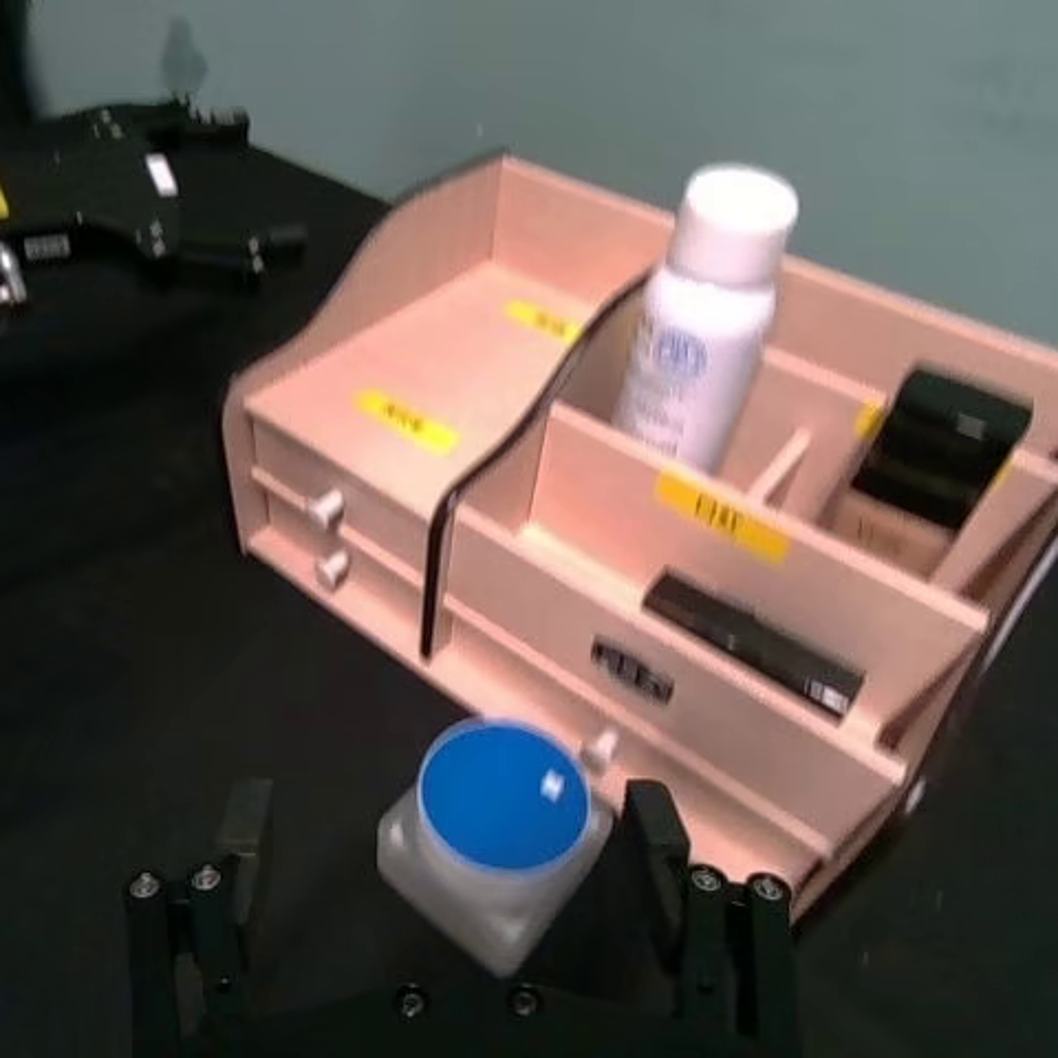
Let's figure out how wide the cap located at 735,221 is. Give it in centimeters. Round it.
3
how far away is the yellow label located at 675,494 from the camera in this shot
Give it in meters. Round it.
0.31
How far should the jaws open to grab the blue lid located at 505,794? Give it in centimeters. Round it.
5
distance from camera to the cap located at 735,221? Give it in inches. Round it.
10
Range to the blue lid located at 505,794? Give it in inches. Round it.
10
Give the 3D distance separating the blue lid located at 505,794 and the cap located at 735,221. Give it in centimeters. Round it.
19
